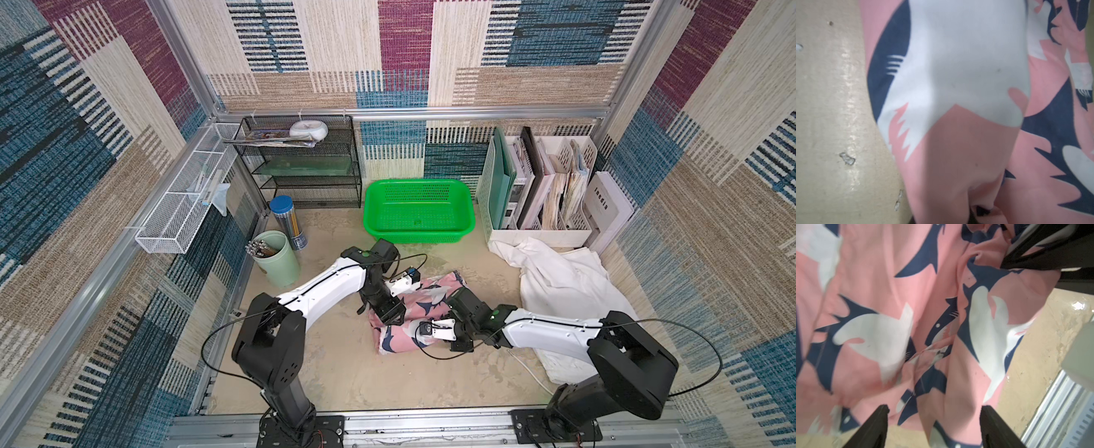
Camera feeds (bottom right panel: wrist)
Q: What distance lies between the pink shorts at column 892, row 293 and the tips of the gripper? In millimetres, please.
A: 91 mm
